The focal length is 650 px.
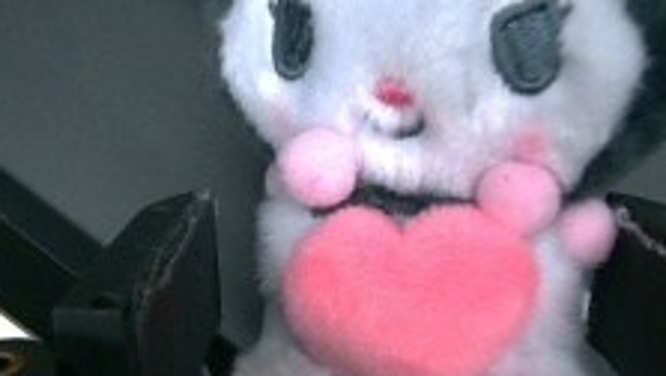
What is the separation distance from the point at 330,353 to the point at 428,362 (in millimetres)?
12

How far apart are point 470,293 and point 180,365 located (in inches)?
1.47

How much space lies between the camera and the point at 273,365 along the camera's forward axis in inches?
3.25

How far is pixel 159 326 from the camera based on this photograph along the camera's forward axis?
0.074 m

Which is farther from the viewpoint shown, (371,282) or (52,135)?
(52,135)

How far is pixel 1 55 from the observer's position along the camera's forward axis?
0.130m

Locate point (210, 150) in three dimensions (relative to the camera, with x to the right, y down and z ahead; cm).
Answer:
(-2.4, -0.7, 12.9)

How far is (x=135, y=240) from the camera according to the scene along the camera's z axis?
8.2 cm

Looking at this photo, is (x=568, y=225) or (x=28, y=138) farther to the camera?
(x=28, y=138)

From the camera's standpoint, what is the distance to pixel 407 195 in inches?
3.33

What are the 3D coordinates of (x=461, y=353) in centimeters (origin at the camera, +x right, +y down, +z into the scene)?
(1.5, 2.0, 7.5)

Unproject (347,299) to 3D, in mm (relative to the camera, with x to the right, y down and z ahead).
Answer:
(2, 14, 78)

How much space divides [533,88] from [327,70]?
0.026 metres

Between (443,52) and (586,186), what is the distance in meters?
0.024

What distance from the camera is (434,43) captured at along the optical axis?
8.0cm

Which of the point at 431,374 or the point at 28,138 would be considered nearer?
the point at 431,374

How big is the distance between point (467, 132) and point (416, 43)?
1.3 centimetres

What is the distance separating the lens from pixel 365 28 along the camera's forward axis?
8.3 centimetres

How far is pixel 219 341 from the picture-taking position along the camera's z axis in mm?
119

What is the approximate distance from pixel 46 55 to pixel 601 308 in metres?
0.111

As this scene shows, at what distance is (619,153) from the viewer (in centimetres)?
7.8
